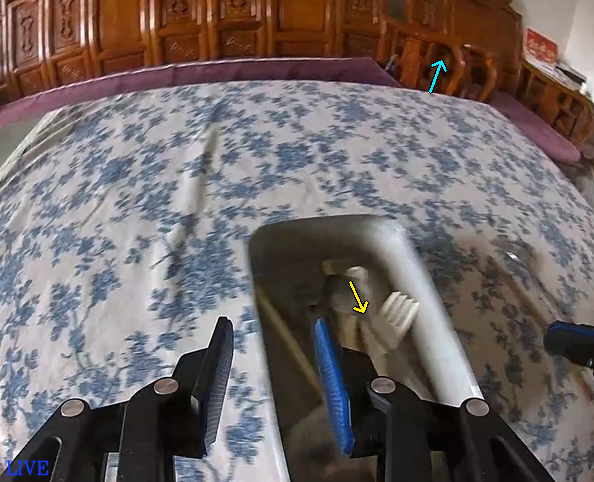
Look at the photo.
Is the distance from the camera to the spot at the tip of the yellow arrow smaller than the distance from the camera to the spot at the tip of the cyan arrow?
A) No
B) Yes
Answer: B) Yes
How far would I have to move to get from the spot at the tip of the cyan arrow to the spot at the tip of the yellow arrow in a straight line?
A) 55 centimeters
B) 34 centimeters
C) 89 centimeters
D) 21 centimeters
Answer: C) 89 centimeters
